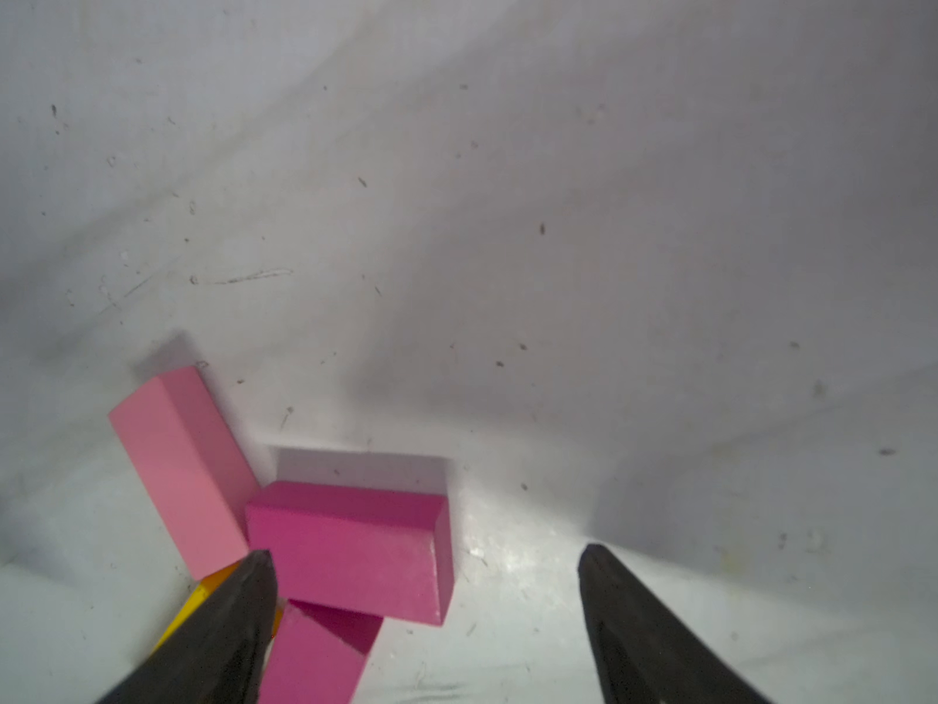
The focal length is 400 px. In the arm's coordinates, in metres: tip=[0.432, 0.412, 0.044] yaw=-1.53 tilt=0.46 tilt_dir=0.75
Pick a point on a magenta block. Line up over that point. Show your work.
Magenta block: pixel (350, 548)
Spot straight below the gripper: (435, 550)
Offset right in the picture: about -0.024 m
Offset up in the picture: about -0.005 m
Picture right, in the arm's axes = (cos(yaw), sin(yaw)) = (cos(-1.53), sin(-1.53)) = (0.041, -0.999)
Picture up, in the arm's axes = (-sin(yaw), cos(yaw)) = (0.999, 0.041)
Move = offset right * picture right + offset up * picture up = -0.024 * (0.041, -0.999) + (-0.005) * (0.999, 0.041) = (-0.006, 0.024) m
New position = tip + move = (0.432, 0.412) + (-0.006, 0.024) = (0.426, 0.436) m
Length of the move = sqrt((-0.006)^2 + 0.024^2) = 0.025 m
Lined up to begin with (within 0.02 m)? 0.025 >= 0.02, so no
